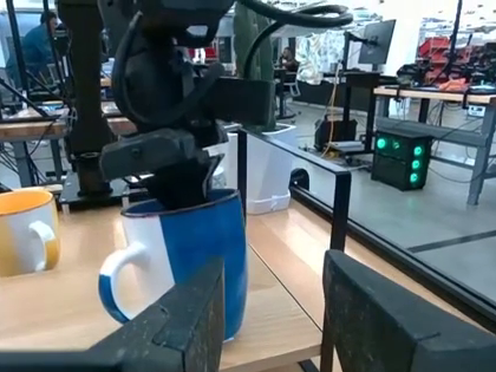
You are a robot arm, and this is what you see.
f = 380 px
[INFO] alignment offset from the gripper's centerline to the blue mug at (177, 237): Left 5 cm; down 5 cm.
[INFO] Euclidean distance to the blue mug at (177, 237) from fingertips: 15 cm.
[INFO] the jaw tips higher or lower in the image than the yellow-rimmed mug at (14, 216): Lower.
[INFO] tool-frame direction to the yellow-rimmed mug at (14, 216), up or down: Down.
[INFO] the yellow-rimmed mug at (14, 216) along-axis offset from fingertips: 30 cm.
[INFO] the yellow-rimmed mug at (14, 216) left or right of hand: Left.
